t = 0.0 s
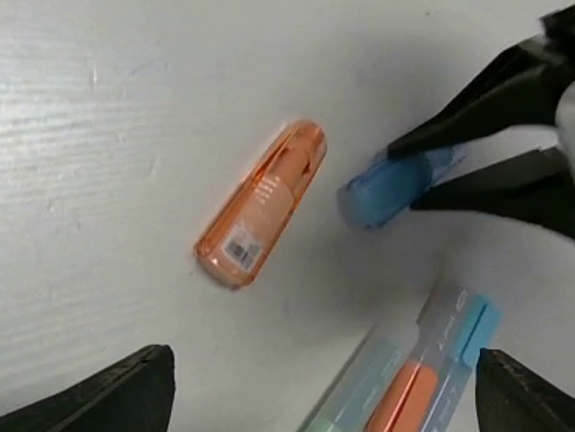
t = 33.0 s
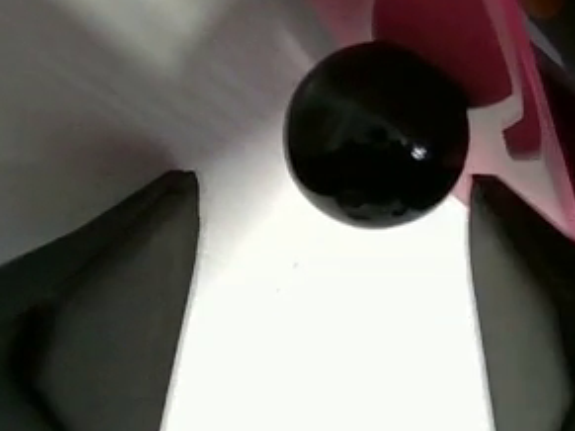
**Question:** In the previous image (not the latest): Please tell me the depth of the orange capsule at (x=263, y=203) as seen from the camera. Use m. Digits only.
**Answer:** 0.261

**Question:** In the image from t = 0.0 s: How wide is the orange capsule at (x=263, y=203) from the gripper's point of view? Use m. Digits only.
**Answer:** 0.026

